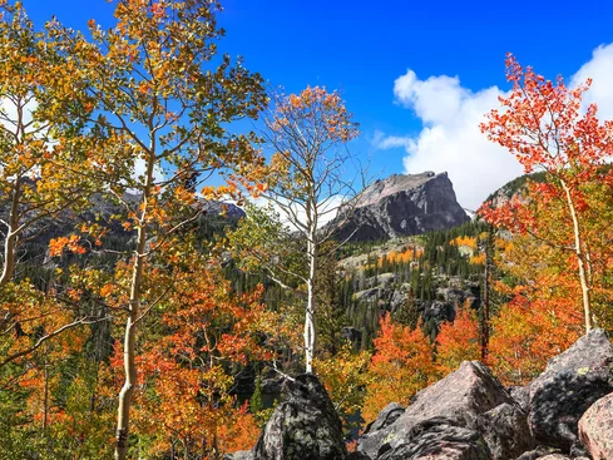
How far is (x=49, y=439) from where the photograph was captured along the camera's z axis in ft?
84.3

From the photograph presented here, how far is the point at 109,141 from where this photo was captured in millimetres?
9144

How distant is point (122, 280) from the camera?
31.0 feet

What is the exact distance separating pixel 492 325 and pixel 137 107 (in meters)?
37.4

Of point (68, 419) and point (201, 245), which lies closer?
point (201, 245)

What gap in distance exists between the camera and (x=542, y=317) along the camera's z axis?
2234cm

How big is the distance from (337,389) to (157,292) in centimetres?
801

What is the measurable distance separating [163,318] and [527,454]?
15376 millimetres

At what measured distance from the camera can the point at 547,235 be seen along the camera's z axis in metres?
20.7

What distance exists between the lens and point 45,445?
2432 centimetres

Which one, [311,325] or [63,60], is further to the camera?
[311,325]

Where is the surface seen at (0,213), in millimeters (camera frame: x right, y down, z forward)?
(-8030, -427, 11304)

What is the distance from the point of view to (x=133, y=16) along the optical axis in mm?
9219

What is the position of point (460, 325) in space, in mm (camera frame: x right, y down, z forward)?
(16818, 10381, 44715)

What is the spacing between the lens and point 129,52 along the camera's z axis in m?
9.25

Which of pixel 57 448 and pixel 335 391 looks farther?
pixel 57 448

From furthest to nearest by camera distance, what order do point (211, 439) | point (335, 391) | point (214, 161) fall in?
point (211, 439) → point (335, 391) → point (214, 161)

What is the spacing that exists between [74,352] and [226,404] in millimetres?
33321

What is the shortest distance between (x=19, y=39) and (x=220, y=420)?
46.1 ft

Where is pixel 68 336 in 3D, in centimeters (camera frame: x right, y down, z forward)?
(-1853, 832, 3330)

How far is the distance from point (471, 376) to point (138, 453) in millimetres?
21468

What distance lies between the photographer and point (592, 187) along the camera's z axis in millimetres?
21316

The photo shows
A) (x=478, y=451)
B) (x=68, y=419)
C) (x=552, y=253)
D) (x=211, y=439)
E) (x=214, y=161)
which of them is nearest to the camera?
(x=478, y=451)
